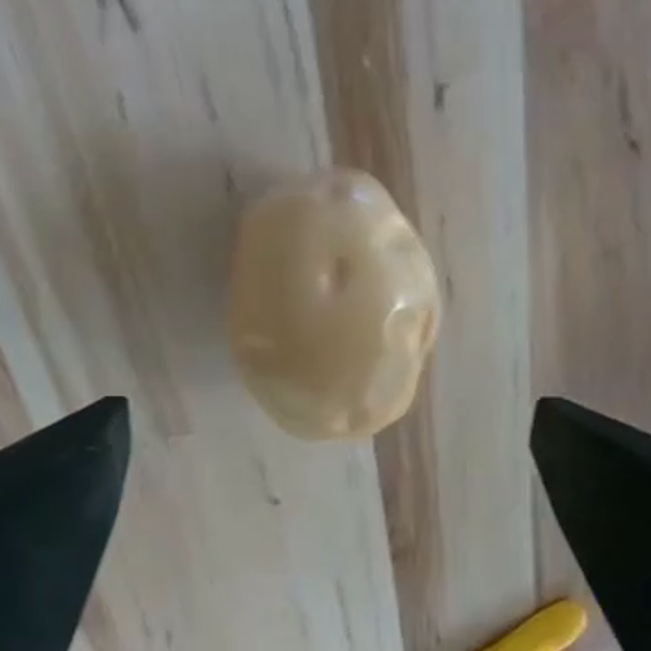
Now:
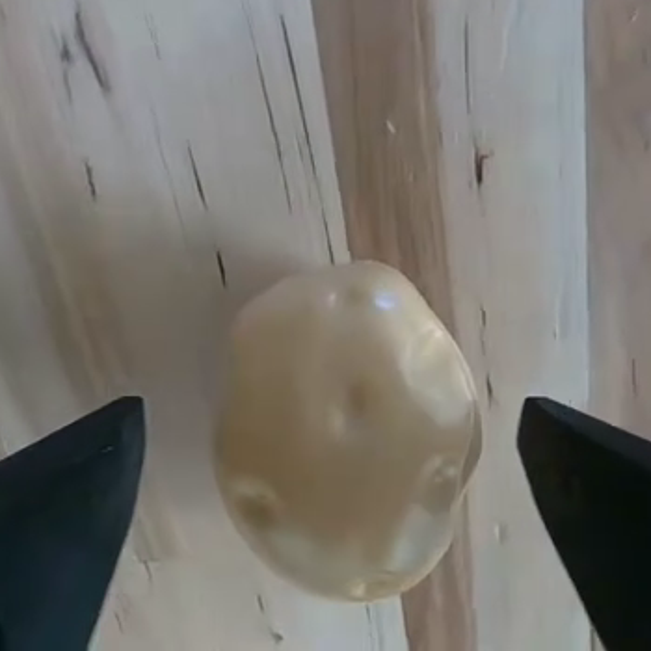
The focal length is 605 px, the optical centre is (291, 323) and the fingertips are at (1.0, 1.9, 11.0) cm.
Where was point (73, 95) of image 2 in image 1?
[107, 36]
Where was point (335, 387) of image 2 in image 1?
[322, 261]
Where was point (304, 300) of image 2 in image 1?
[296, 197]
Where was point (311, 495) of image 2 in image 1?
[304, 353]
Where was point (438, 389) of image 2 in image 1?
[403, 265]
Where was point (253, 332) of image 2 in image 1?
[255, 225]
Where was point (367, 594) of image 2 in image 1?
[348, 429]
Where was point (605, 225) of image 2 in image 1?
[539, 144]
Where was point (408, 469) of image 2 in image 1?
[378, 326]
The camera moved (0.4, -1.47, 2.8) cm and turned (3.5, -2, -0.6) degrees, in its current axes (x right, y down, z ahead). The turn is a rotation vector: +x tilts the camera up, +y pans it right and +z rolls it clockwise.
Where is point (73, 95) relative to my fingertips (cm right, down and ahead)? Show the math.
In image 1: (107, 36)
Lens distortion: small
With the camera's turn undone = (107, 36) rotated by (-3.5, 2, 0.6) degrees = (137, 81)
Parallax in x = 137 − 73 = 64 px
Pixels from centre = 137 − 291 = -154 px
Depth = (focal length × move right − pixels from centre × move ahead) ÷ parallax = (605 × 0.4 − (-154) × 2.8) ÷ 64 = (242 − (-431.2)) ÷ 64 = 673.2 ÷ 64 = 10.5 cm
Right of the camera = (x − centre x) × depth ÷ focal length = (73 − 291) × 10.5 ÷ 605 = -3.8 cm
Down from the camera = (y − centre y) × depth ÷ focal length = (95 − 323) × 10.5 ÷ 605 = -4.0 cm
Offset = (right, down, depth) − fingertips = (-3.8, -4.0, 10.5) − (1.0, 1.9, 11.0) = (-4.8, -5.9, -0.5) cm
Between the fingers? no
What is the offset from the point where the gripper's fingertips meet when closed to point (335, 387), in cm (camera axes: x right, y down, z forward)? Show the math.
In image 1: (322, 261)
Lens distortion: small
With the camera's turn undone = (322, 261) rotated by (-3.5, 2, 0.6) degrees = (343, 298)
Parallax in y = 298 − 387 = -89 px
Pixels from centre = 298 − 323 = -25 px
Depth = (focal length × move down − pixels from centre × move ahead) ÷ parallax = (605 × (-1.47) − (-25) × 2.8) ÷ (-89) = (-889.35 − (-70)) ÷ (-89) = -819.35 ÷ (-89) = 9.2 cm
Right of the camera = (x − centre x) × depth ÷ focal length = (335 − 291) × 9.2 ÷ 605 = 0.7 cm
Down from the camera = (y − centre y) × depth ÷ focal length = (387 − 323) × 9.2 ÷ 605 = 1.0 cm
Offset = (right, down, depth) − fingertips = (0.7, 1.0, 9.2) − (1.0, 1.9, 11.0) = (-0.3, -0.9, -1.8) cm
Between the fingers? maybe
